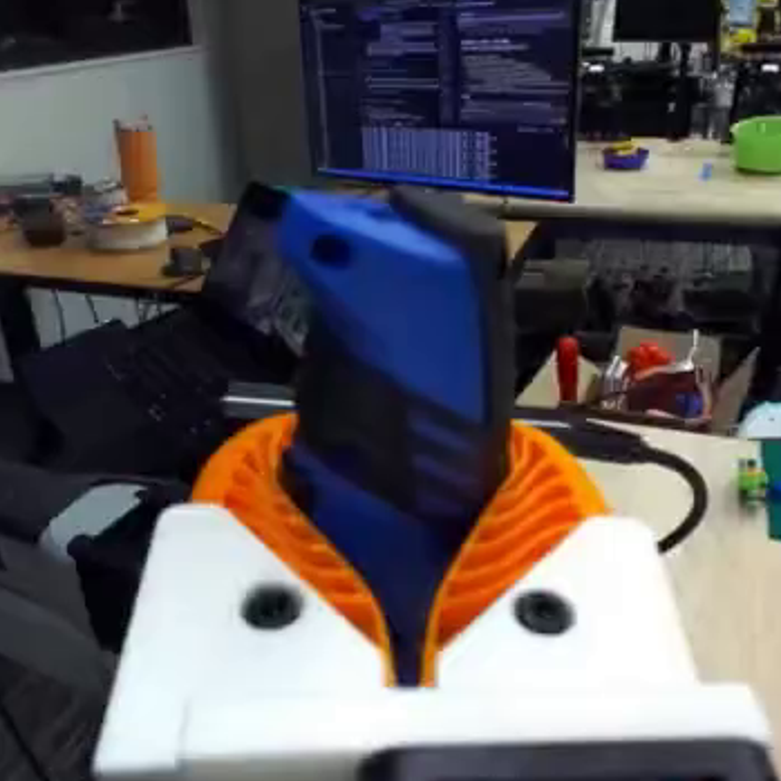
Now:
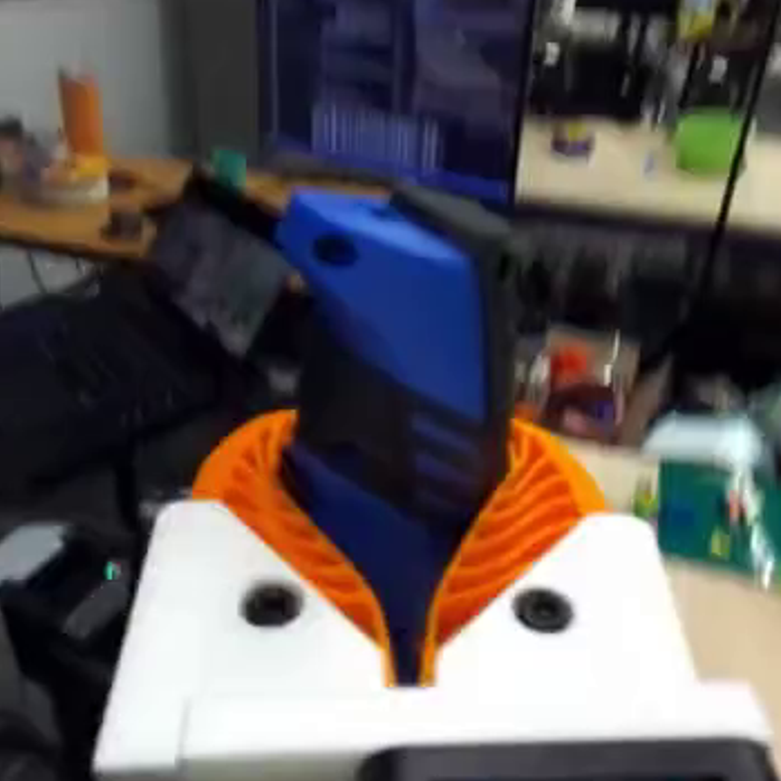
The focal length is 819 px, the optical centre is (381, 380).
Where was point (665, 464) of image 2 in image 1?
[766, 446]
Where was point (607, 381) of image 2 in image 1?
[690, 372]
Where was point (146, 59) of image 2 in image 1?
[197, 116]
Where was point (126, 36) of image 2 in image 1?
[177, 96]
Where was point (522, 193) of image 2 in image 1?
[579, 203]
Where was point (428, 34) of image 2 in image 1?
[475, 45]
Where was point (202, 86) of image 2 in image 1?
[252, 138]
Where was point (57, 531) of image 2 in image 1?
[133, 489]
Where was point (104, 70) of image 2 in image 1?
[159, 123]
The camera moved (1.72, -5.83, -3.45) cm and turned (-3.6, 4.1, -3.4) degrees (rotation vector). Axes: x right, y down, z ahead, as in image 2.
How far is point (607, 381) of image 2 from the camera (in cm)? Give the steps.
Same point in image 1: (690, 372)
Lens distortion: small
Corrected for the turn = (690, 372) rotated by (3.6, -4.1, 3.4) degrees = (627, 338)
Parallax in y = 338 - 381 = -43 px
Pixels from centre = 338 - 380 = -42 px
Depth = (focal length * move down - pixels from centre * move ahead) / parallax = (819 * (-5.83) - (-42) * (-3.45)) / (-43) = (-4774.77 - 144.9) / (-43) = -4919.67 / (-43) = 114.4 cm
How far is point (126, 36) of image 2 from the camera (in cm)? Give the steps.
Same point in image 1: (177, 96)
Lens distortion: small
Corrected for the turn = (177, 96) rotated by (3.6, -4.1, 3.4) degrees = (127, 16)
Parallax in y = 16 - 36 = -20 px
Pixels from centre = 16 - 380 = -364 px
Depth = (focal length * move down - pixels from centre * move ahead) / parallax = (819 * (-5.83) - (-364) * (-3.45)) / (-20) = (-4774.77 - 1255.8) / (-20) = -6030.57 / (-20) = 301.5 cm
